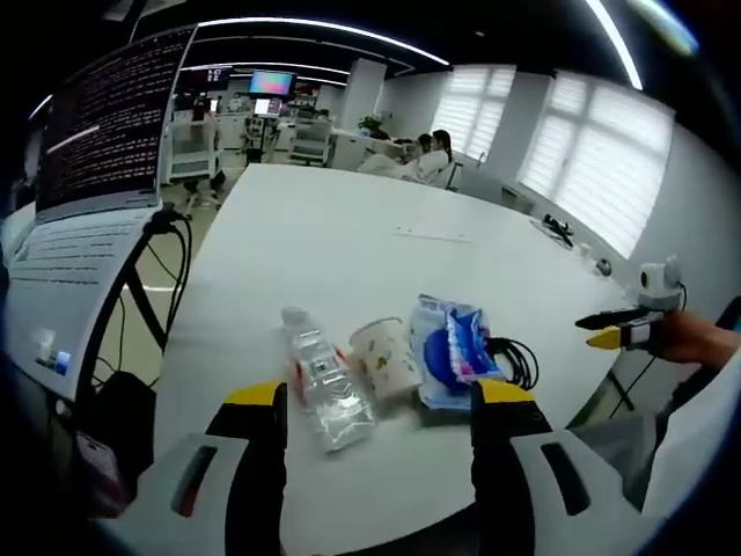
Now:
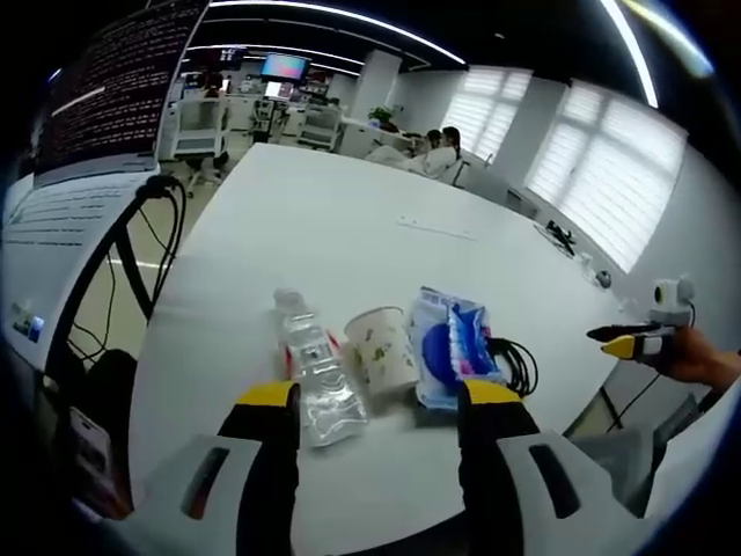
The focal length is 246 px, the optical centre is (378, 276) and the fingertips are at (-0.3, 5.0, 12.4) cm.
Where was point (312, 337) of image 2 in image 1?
[319, 351]
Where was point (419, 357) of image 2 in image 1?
[421, 362]
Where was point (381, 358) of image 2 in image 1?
[384, 366]
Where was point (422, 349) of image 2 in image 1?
[423, 354]
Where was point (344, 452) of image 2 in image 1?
[355, 454]
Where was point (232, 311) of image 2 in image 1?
[243, 333]
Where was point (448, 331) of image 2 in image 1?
[447, 336]
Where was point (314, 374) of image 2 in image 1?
[323, 385]
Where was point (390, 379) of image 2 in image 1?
[393, 384]
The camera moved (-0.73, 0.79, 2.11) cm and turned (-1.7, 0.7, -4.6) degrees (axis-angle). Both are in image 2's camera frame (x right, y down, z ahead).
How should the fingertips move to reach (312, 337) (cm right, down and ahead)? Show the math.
Match in image 1: (319, 351)
Lens distortion: small
Corrected for the turn = (319, 351) rotated by (1.7, -0.7, 4.6) degrees = (311, 338)
Parallax in x = 311 − 312 = -1 px, too small to triangulate
Depth ≈ 21.5 cm
Right of the camera ≈ -6.1 cm
Down from the camera ≈ 5.6 cm
Offset = (right, down, depth) − fingertips = (-6.1, 5.6, 21.5) − (-0.3, 5.0, 12.4) = (-5.8, 0.6, 9.1) cm
Between the fingers? no
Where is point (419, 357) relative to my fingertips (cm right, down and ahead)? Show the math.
Match in image 1: (421, 362)
Lens distortion: small
Corrected for the turn = (421, 362) rotated by (1.7, -0.7, 4.6) degrees = (411, 357)
Parallax in x = 411 − 419 = -8 px, too small to triangulate
Depth ≈ 29.6 cm
Right of the camera ≈ 5.2 cm
Down from the camera ≈ 10.2 cm
Offset = (right, down, depth) − fingertips = (5.2, 10.2, 29.6) − (-0.3, 5.0, 12.4) = (5.5, 5.2, 17.2) cm
Between the fingers? no
